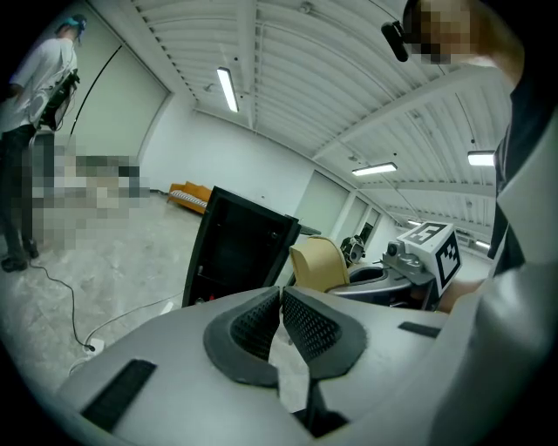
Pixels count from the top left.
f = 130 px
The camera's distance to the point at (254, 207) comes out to 2 feet.
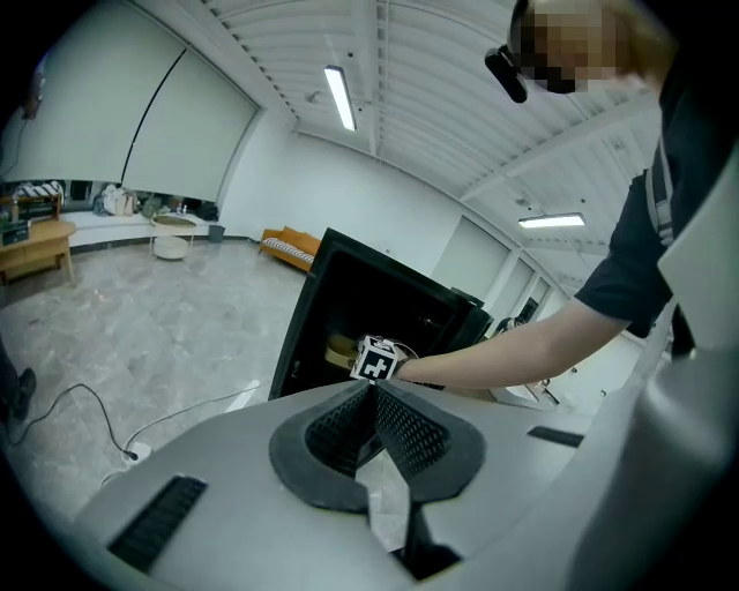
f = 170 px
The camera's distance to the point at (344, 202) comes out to 11 feet.
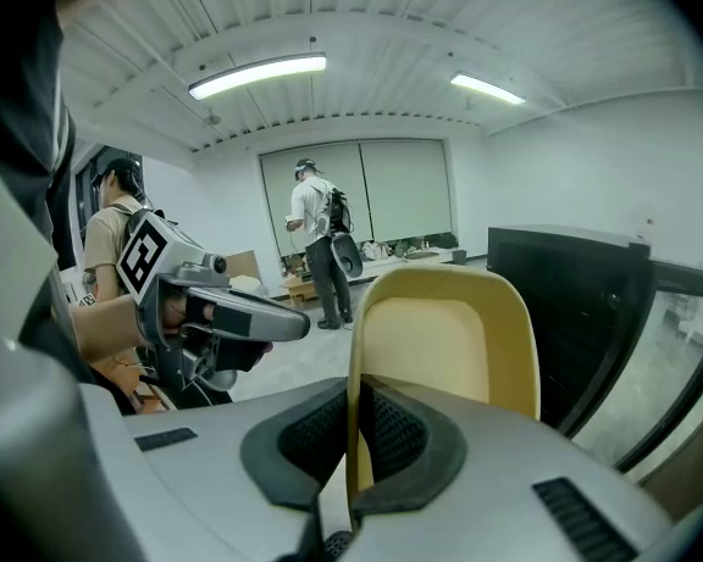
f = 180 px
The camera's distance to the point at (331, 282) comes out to 6 feet.
